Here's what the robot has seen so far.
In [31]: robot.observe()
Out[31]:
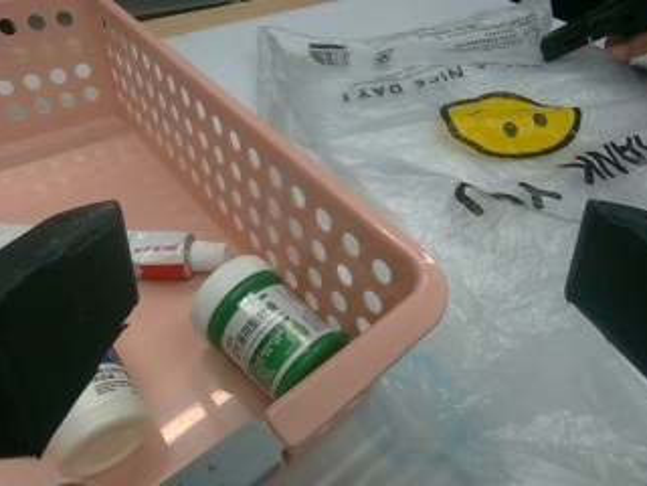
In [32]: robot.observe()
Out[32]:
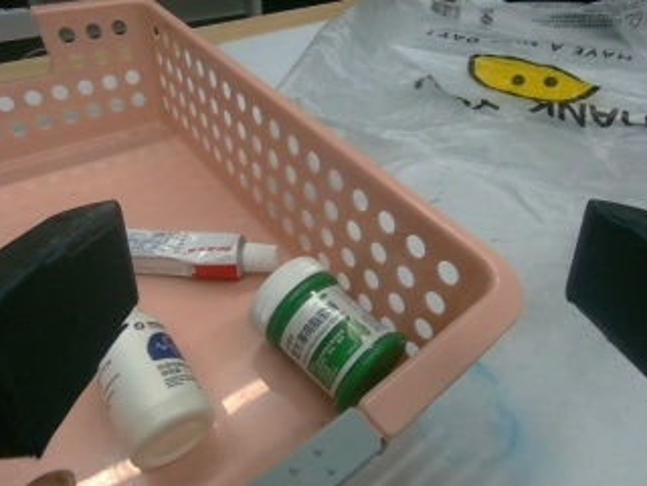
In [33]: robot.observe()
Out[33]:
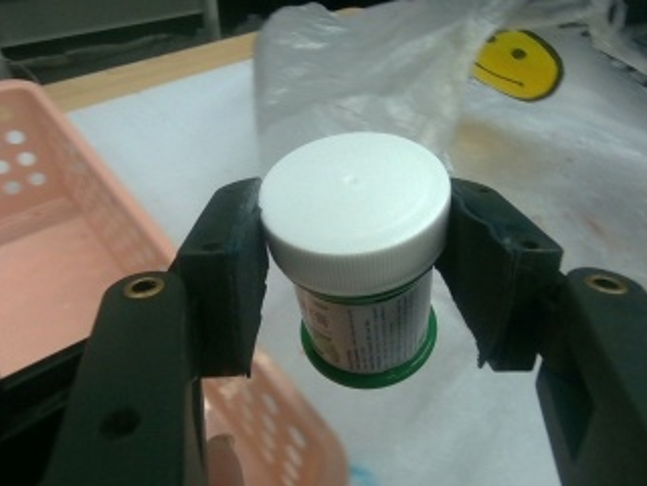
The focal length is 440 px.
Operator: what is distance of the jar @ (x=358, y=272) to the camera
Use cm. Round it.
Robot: Roughly 8cm.
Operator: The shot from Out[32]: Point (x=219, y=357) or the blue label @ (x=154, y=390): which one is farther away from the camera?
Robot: Point (x=219, y=357).
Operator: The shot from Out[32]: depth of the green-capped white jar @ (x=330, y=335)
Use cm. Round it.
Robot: Roughly 16cm.
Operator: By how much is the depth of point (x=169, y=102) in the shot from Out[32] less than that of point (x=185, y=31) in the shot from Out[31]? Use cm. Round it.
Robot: 14cm.
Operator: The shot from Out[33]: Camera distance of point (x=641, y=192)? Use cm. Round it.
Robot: Roughly 36cm.
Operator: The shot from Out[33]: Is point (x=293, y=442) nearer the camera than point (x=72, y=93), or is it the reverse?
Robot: Point (x=293, y=442).
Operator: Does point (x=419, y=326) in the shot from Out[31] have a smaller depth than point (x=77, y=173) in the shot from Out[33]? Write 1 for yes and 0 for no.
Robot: 1
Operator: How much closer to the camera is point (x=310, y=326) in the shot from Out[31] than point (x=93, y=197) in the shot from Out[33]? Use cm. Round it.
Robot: 8cm.
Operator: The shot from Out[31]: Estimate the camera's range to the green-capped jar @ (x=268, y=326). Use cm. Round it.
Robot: Roughly 16cm.
